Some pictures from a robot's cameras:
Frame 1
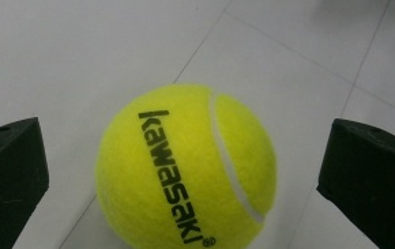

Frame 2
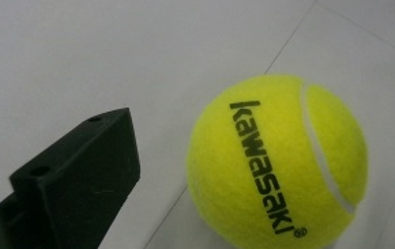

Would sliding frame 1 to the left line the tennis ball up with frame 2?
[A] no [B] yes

A

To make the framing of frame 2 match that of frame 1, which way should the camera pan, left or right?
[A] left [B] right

B

